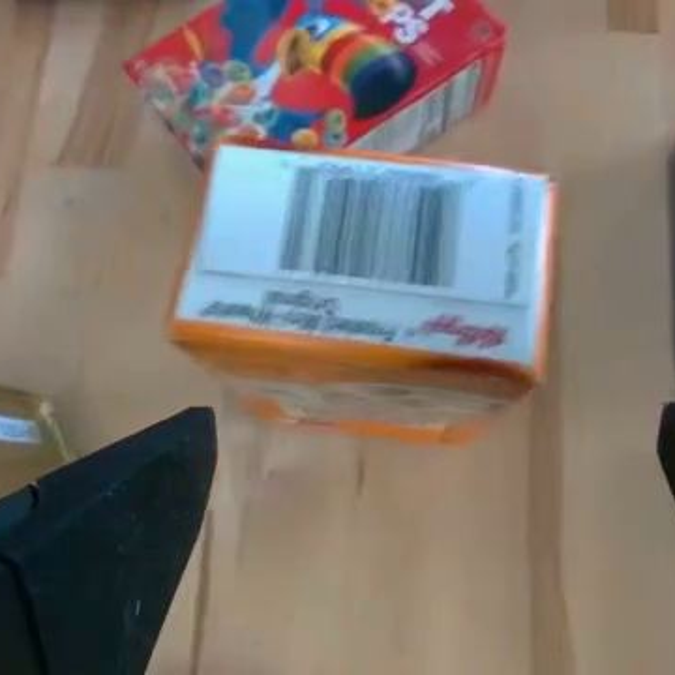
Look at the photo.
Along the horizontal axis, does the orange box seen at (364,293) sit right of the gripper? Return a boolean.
False

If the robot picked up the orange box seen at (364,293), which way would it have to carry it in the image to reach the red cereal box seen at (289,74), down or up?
up

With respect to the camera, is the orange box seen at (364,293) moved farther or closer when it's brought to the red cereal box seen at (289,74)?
farther

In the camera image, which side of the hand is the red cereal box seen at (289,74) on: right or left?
left

